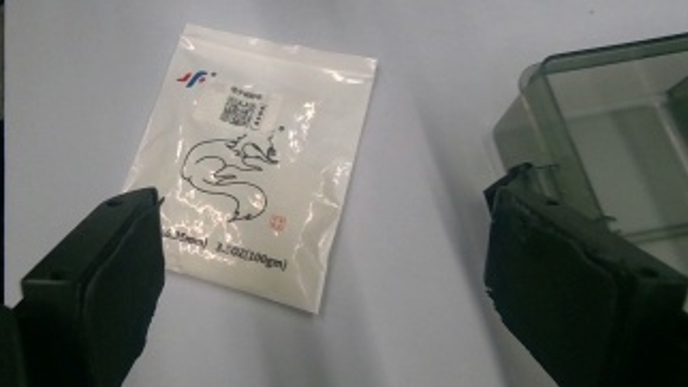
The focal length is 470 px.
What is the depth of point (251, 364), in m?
0.14
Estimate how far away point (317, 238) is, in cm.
15.4
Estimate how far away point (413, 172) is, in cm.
16.3
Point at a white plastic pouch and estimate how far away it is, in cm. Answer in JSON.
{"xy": [244, 157], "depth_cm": 16.5}
